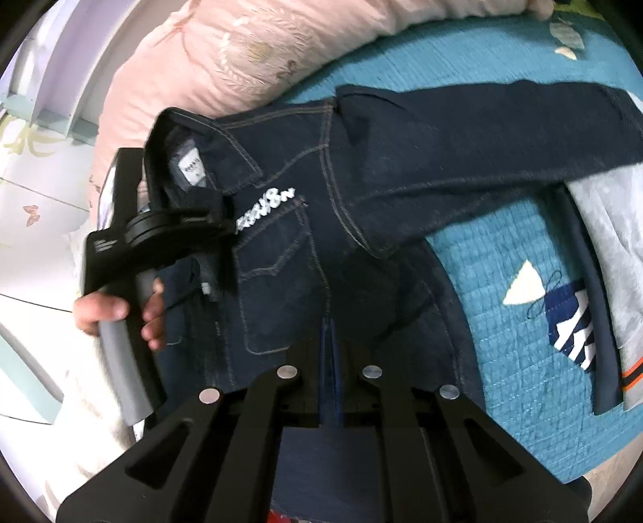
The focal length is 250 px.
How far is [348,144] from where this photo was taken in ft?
0.714

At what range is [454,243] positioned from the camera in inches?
6.96

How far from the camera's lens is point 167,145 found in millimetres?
293

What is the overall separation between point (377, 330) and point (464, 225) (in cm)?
11.0

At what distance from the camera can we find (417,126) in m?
0.170

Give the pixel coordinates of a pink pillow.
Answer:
(225, 52)

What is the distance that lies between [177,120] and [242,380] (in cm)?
34.8

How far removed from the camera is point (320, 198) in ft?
0.721

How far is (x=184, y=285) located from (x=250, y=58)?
12.62 inches

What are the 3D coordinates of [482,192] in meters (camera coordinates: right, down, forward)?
(0.122, -0.054, 0.154)

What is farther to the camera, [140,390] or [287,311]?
[287,311]

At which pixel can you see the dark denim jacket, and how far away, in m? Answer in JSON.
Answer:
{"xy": [321, 209], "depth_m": 0.218}

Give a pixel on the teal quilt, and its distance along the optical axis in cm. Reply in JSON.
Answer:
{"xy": [482, 281], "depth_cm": 16.1}

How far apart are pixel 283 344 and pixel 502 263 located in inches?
8.14

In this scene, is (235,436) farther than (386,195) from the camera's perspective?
No

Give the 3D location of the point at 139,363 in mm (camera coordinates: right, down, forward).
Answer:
(-148, 81, 149)

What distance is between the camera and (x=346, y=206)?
20.1 cm

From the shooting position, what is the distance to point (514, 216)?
0.152m

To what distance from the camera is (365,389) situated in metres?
0.074

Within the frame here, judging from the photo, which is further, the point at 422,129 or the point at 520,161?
the point at 422,129
